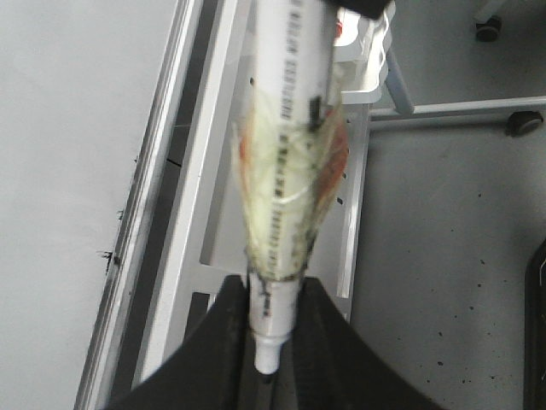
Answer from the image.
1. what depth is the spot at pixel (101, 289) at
Its depth is about 23.4 cm.
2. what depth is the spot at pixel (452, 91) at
Its depth is about 103.1 cm.
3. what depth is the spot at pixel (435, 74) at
Its depth is about 106.3 cm.
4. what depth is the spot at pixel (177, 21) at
Its depth is about 28.1 cm.
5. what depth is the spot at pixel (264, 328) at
Its depth is about 10.9 cm.
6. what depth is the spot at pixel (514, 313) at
Its depth is about 84.5 cm.
